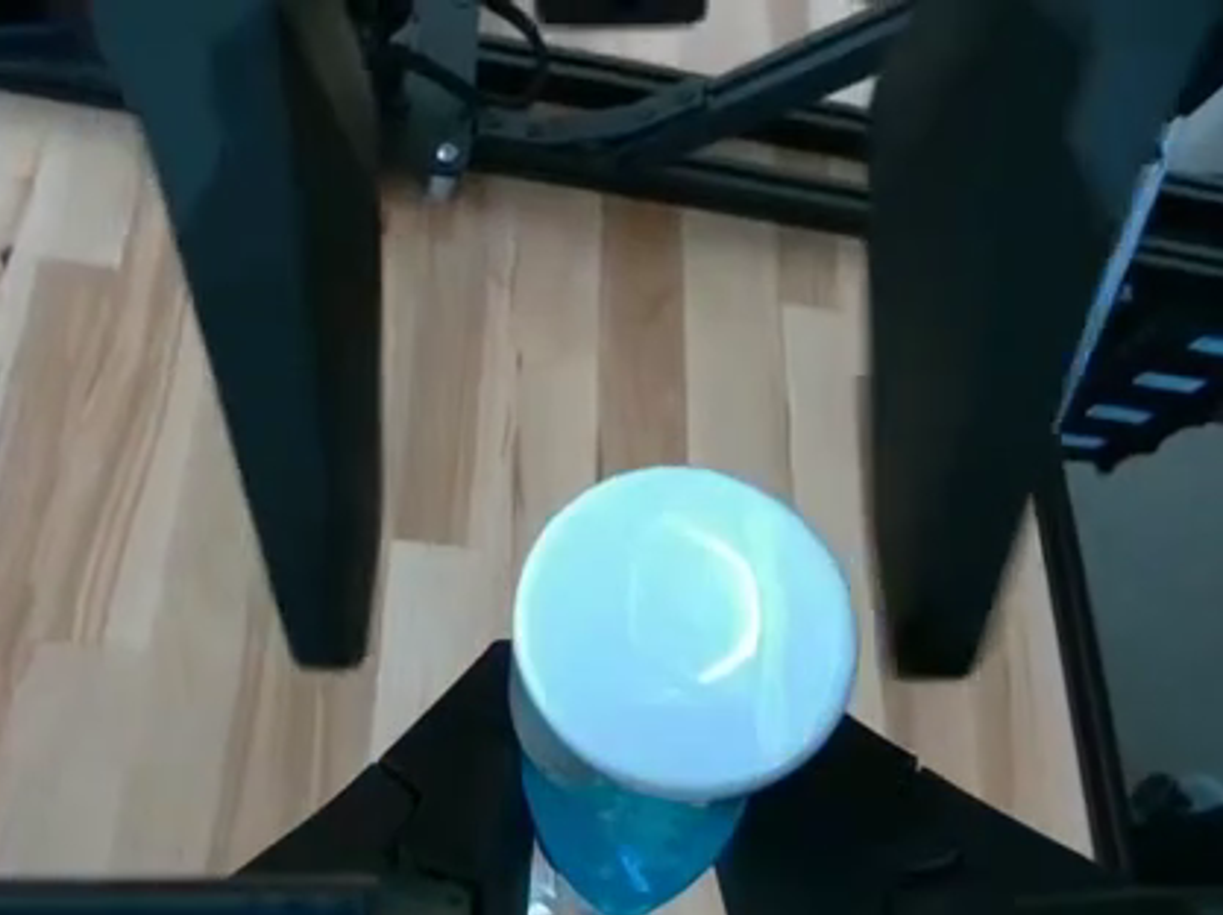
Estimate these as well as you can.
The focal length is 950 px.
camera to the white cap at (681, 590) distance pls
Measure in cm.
6.5 centimeters
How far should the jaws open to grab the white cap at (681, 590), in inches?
0.9 inches
